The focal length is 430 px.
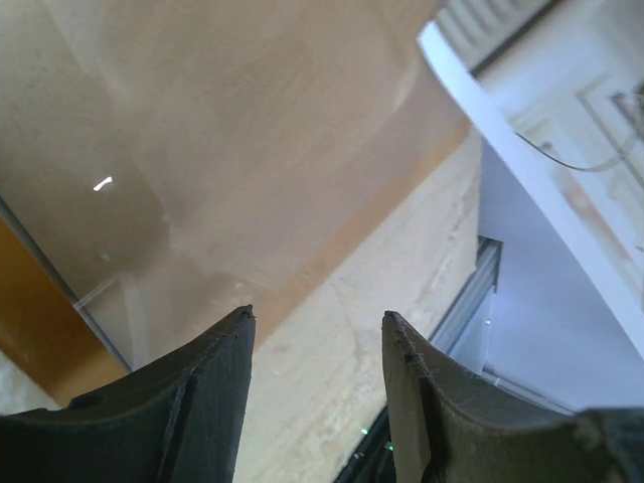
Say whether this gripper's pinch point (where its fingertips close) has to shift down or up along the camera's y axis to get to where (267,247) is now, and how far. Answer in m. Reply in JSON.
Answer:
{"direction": "up", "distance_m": 0.023}

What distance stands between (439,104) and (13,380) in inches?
10.92

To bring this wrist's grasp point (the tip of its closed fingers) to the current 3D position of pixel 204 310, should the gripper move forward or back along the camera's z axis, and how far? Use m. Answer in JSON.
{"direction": "forward", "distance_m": 0.040}

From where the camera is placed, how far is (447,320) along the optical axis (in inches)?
19.34

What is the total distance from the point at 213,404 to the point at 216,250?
0.094 m

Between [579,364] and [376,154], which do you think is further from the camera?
[579,364]

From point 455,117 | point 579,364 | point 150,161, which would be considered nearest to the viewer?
point 150,161

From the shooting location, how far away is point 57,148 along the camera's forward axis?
12.5cm

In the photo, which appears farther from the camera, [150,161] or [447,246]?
[447,246]

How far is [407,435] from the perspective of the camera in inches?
3.61

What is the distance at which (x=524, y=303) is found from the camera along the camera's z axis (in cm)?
60.0

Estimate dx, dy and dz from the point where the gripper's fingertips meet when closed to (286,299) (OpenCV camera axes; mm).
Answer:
(-18, 5, 82)

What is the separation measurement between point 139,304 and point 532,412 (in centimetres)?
13.9

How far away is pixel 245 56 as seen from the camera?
16.3cm

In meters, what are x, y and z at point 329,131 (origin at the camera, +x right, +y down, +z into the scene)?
(0.004, -0.055, 0.215)

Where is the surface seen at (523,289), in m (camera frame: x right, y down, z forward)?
(0.281, 0.066, 0.586)

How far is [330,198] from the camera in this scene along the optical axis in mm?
233

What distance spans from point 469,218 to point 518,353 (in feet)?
1.138

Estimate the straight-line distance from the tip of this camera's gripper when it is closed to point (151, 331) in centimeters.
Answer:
6.9

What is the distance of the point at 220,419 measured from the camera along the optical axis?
102mm

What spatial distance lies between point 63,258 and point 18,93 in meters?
0.048

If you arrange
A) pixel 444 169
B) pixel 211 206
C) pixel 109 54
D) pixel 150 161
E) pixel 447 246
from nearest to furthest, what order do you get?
1. pixel 109 54
2. pixel 150 161
3. pixel 211 206
4. pixel 444 169
5. pixel 447 246

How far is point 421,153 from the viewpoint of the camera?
300 millimetres

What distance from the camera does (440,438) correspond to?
6.4 cm

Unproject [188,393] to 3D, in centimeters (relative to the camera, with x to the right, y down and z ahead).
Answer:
(-2.5, 2.8, 8.0)

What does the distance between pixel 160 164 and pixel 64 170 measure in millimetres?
30

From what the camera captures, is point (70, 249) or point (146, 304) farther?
point (146, 304)
